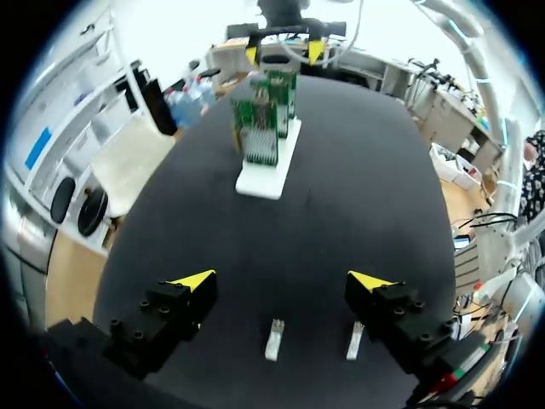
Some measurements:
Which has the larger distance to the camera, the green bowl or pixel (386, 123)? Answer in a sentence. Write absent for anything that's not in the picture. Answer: absent
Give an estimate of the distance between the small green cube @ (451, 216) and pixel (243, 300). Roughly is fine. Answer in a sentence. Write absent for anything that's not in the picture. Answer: absent
